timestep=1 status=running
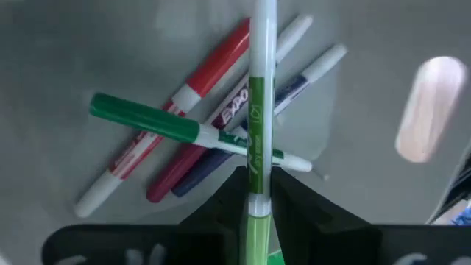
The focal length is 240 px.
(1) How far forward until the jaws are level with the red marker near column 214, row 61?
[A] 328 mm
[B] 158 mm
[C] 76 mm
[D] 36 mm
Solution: [D] 36 mm
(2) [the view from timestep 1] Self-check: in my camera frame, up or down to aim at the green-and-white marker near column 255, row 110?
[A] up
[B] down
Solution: [A] up
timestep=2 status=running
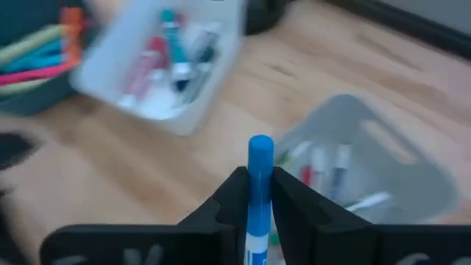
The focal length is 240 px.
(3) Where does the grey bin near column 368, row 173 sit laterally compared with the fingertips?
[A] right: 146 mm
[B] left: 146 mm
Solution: [A] right: 146 mm
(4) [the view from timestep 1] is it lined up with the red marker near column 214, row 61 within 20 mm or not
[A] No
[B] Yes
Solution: [A] No
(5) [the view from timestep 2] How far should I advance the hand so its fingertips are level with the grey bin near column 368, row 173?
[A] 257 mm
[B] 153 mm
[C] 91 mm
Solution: [B] 153 mm
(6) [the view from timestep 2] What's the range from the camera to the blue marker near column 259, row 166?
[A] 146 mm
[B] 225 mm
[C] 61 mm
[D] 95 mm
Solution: [D] 95 mm
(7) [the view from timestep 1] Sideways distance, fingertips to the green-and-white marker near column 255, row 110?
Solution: left: 3 mm
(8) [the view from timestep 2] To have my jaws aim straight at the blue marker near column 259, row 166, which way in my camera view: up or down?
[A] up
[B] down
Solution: [A] up
